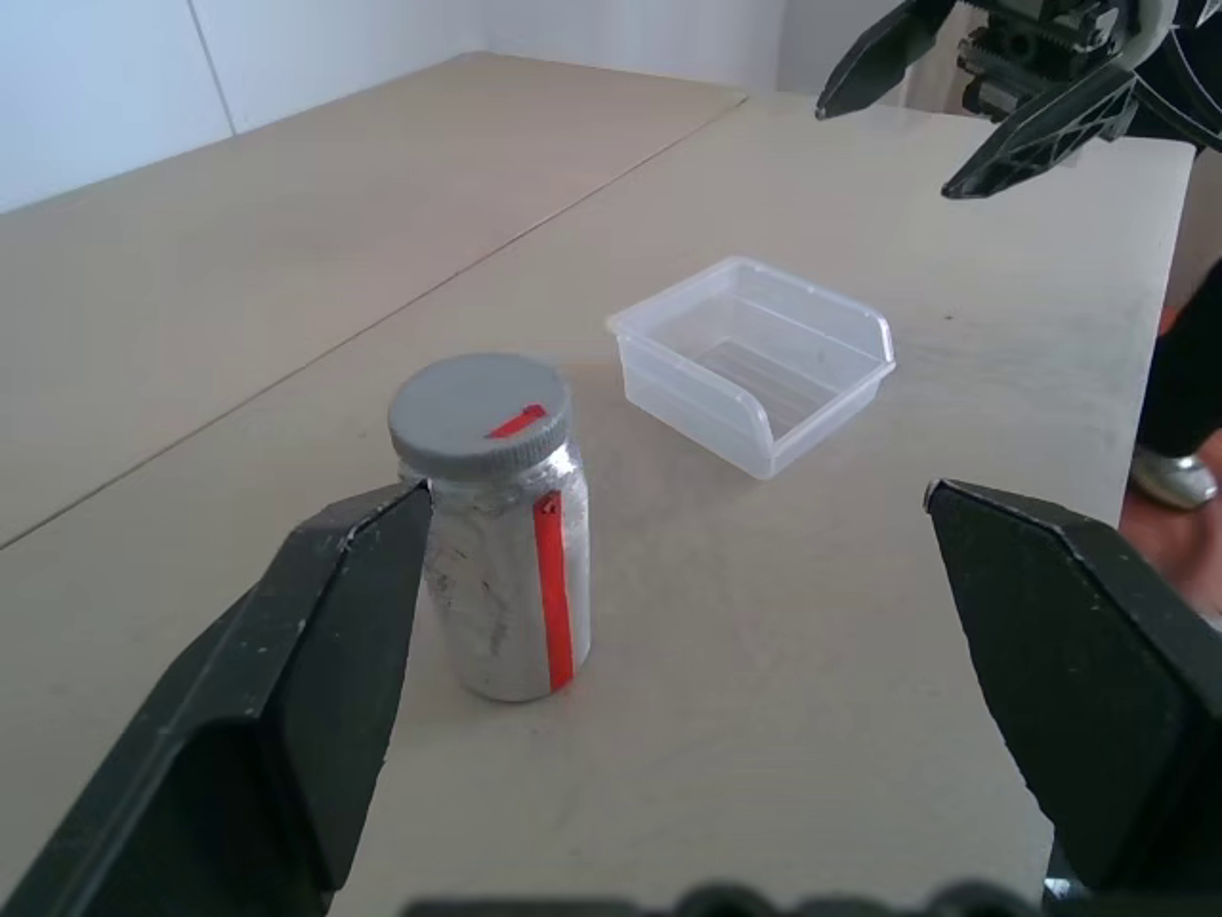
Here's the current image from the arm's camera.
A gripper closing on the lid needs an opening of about 5 centimeters.
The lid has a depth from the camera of 20 centimeters.
